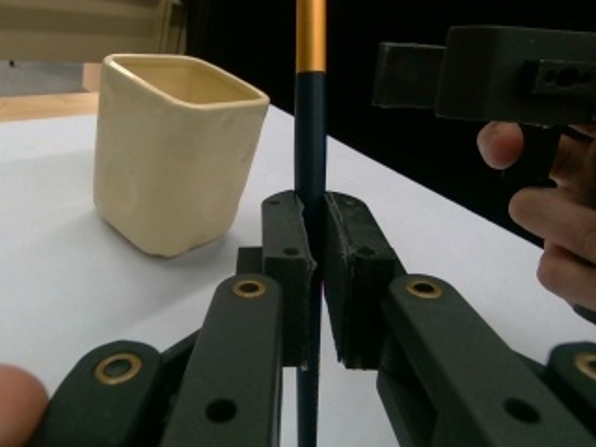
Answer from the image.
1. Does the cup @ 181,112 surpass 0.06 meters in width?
Yep
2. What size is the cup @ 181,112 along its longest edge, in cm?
14.1 centimeters
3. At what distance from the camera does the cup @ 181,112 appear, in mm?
212 millimeters
